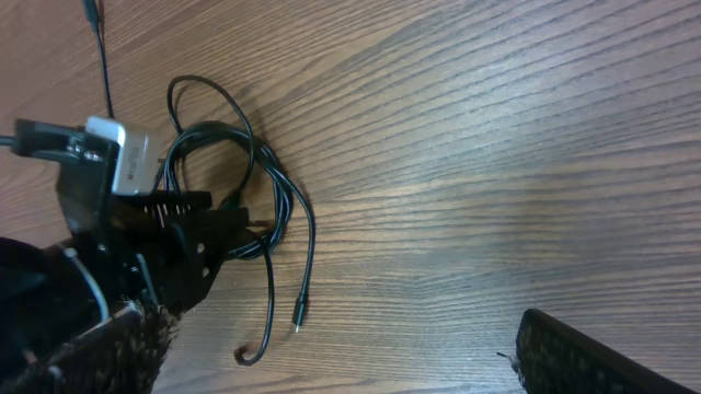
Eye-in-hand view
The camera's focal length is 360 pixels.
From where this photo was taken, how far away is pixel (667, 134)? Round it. 21 cm
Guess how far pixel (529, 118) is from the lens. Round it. 24 cm
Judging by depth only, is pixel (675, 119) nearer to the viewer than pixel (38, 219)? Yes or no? Yes
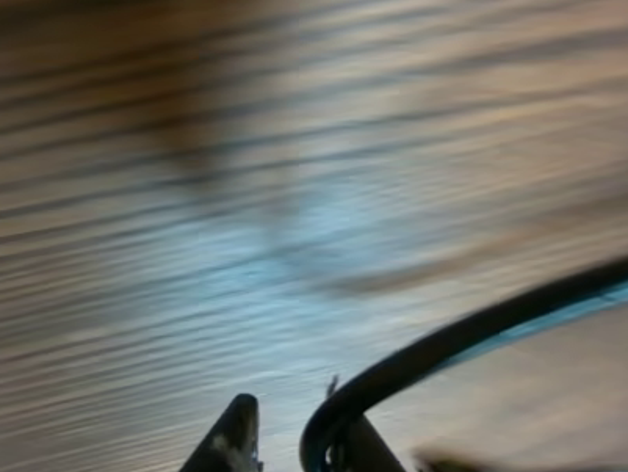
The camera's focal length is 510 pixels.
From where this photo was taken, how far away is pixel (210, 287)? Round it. 12 cm
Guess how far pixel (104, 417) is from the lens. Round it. 14 cm
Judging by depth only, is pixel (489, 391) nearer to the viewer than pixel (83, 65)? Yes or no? No
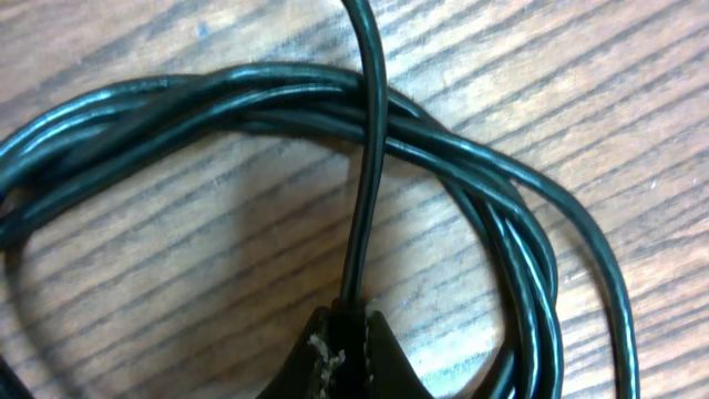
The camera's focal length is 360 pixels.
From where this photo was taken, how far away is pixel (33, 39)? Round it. 9 cm
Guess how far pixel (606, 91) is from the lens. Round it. 10 cm
